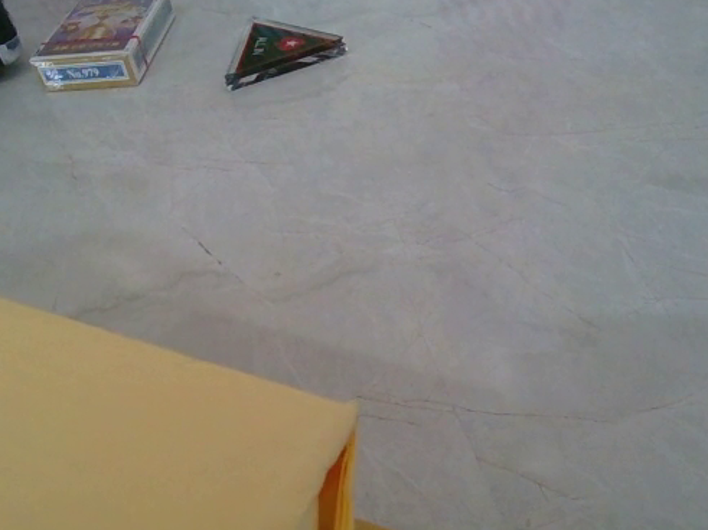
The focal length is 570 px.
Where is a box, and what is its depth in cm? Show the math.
Pixel: (104, 43)
Edges: (44, 44), (163, 36)
Size in pixels = sqrt((163 - 44)^2 + (44 - 36)^2) = 119 px
Physical size ≈ 6.9 cm
Depth = focal length * physical size / size in pixels = 570 * 6.9 / 119 = 33.1 cm
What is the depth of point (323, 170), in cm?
25.1
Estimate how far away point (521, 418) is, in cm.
16.7
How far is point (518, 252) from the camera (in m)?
0.208
